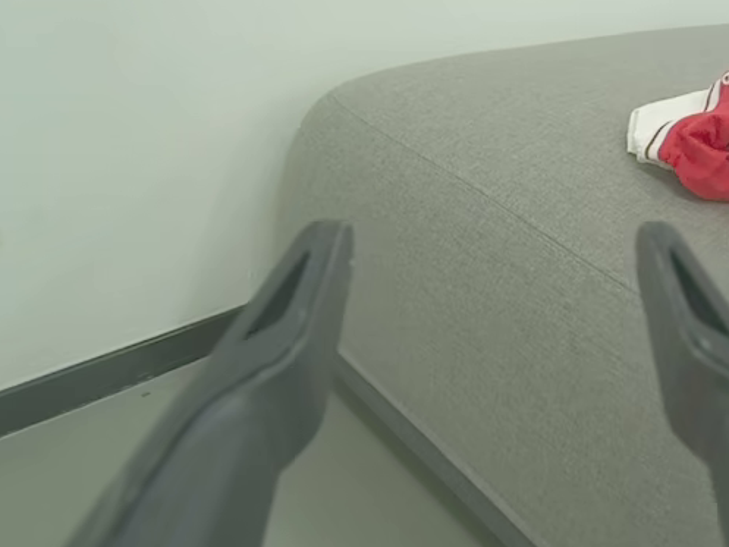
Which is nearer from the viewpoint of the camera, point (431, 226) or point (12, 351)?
point (431, 226)

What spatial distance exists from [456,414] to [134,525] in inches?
19.38

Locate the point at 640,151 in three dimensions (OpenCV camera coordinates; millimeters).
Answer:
(205, -90, 500)

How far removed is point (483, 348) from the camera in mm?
505

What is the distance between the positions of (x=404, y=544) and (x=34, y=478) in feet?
1.065

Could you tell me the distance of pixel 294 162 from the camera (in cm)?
66.7

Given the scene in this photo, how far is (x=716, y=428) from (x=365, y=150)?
52.7cm

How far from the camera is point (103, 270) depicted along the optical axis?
2.280 feet

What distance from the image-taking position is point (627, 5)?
0.939 meters

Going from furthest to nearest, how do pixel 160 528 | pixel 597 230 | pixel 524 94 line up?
pixel 524 94 → pixel 597 230 → pixel 160 528

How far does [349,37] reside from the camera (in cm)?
71.2

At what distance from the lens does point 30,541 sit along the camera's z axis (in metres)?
0.621

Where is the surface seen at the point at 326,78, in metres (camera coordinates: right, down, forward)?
(-0.037, -0.198, 0.721)

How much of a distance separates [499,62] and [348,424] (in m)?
0.398

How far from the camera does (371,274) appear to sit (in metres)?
0.594

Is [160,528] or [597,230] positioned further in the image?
[597,230]

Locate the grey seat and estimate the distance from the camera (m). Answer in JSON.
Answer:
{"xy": [543, 144], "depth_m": 0.537}

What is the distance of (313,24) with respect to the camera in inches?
26.76
